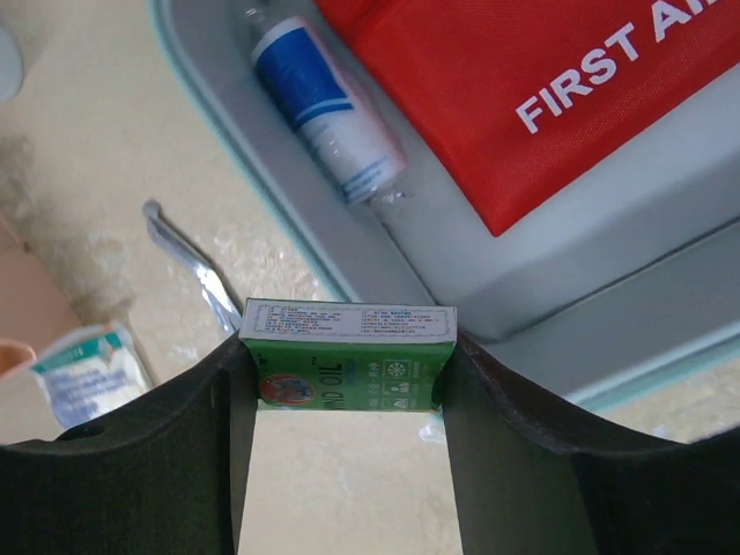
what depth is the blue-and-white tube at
21.4cm.

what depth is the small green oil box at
12.9cm.

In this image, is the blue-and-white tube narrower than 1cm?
No.

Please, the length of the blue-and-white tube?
8.0cm.

